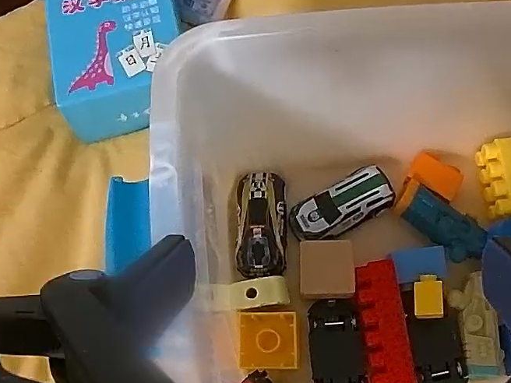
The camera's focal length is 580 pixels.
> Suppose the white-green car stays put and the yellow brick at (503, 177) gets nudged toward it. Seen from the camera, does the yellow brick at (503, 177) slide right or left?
Left
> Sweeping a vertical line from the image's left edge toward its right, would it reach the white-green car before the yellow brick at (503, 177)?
Yes
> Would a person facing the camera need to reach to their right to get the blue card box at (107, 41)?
Yes
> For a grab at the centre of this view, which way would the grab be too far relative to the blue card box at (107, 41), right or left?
Right
